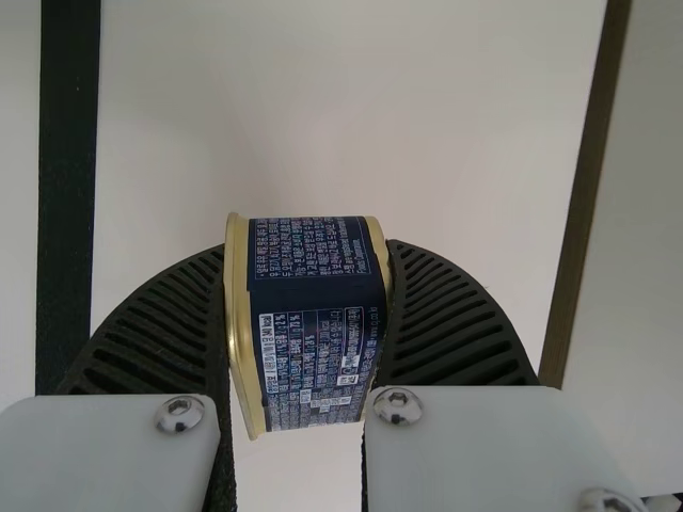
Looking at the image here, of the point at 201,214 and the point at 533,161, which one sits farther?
the point at 533,161

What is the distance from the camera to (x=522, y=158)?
0.887ft

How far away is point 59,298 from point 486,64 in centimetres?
27.2

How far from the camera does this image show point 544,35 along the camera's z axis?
260 mm

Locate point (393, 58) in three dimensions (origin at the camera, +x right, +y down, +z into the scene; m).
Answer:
(0.029, -0.112, 0.237)

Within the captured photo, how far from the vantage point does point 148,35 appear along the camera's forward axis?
202 millimetres

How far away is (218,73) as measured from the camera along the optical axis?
0.213m

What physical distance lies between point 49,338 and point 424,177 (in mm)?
222

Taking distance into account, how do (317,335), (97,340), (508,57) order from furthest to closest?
(508,57)
(317,335)
(97,340)

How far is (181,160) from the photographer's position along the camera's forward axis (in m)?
0.215

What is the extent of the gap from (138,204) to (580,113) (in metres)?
0.279

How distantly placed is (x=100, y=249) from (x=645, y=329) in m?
0.387

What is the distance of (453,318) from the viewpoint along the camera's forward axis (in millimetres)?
93

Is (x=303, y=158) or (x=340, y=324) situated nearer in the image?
(x=340, y=324)

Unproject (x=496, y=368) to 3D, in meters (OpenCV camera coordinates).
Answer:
(0.029, 0.021, 0.078)

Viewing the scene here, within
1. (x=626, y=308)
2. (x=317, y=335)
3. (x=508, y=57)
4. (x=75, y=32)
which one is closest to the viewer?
(x=317, y=335)

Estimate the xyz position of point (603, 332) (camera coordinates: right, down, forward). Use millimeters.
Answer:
(199, 59, 317)

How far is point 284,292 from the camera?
105 mm

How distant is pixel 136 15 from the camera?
0.654ft

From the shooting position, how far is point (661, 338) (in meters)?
0.337

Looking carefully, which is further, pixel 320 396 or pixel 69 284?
pixel 69 284

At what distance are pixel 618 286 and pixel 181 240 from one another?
30.9cm

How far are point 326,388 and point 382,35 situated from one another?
0.200 metres
